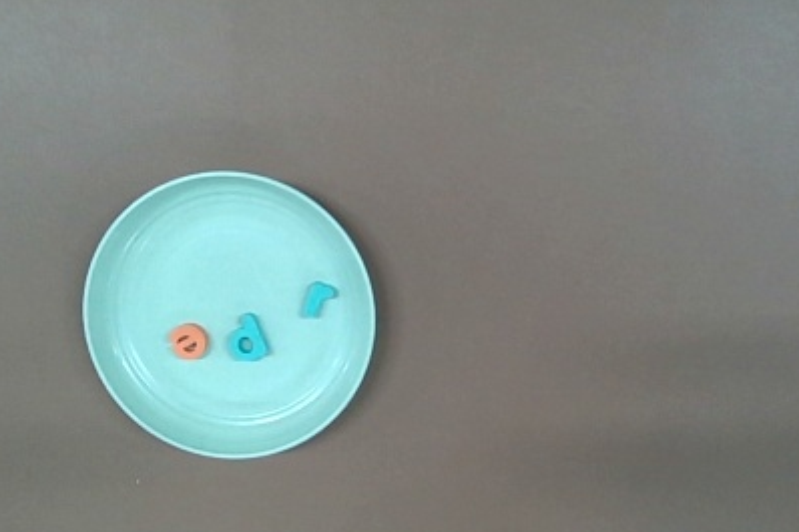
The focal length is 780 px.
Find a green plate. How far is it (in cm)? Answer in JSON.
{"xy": [229, 416], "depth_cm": 55.7}
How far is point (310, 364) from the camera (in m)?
0.55
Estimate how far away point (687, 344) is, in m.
0.55
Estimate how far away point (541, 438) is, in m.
0.56
